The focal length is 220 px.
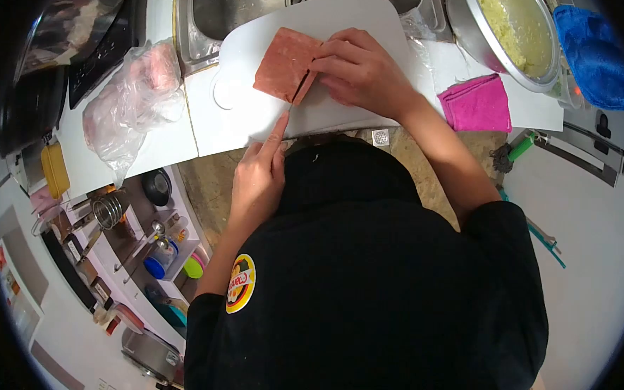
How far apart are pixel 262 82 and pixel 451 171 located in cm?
26.6

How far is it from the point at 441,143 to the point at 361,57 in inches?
5.51

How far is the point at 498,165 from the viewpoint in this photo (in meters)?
1.130

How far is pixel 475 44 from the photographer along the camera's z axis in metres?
0.193

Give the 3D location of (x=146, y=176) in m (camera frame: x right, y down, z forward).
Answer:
(-1.158, -0.120, 1.186)

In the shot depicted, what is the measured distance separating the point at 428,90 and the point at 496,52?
138 mm

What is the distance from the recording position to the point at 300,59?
0.226 m

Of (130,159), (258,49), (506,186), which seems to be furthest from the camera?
(506,186)

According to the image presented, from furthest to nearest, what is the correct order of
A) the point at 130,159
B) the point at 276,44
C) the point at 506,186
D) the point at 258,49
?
the point at 506,186, the point at 130,159, the point at 258,49, the point at 276,44

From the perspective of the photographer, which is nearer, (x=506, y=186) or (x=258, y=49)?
(x=258, y=49)

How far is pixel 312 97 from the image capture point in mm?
286

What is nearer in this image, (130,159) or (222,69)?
(222,69)

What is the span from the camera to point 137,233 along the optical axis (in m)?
0.956

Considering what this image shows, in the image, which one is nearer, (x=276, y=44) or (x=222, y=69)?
(x=276, y=44)

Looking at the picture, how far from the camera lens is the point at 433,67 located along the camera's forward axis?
0.256m

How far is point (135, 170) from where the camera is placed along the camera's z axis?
35.8 cm

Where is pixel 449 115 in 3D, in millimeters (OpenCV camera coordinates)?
(224, -130, 284)

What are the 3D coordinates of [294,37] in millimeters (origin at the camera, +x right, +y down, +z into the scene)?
(-23, -192, 214)

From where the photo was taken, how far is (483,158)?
1.176 metres

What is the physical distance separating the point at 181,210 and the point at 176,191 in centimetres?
15.1

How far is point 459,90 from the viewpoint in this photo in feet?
0.858

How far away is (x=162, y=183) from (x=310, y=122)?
135.1 cm

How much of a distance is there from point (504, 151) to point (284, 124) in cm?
163.3
